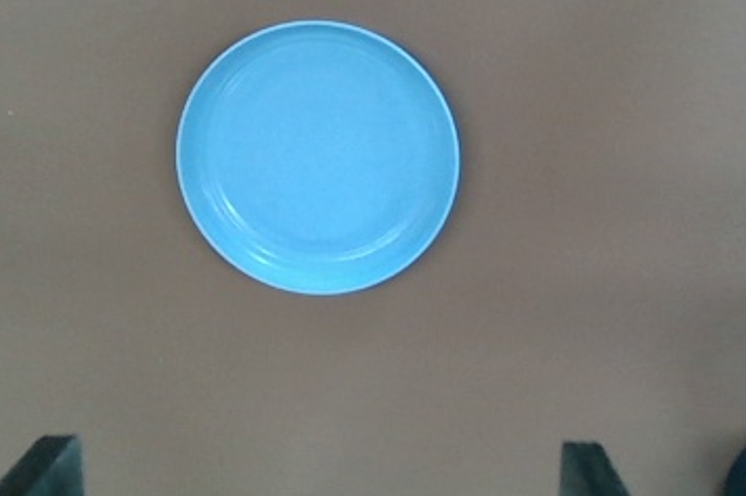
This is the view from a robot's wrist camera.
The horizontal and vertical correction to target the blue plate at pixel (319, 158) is 3.1cm to the left and 1.7cm up.
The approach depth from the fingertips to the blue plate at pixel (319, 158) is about 42.9cm.
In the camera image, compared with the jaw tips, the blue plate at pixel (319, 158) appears higher.
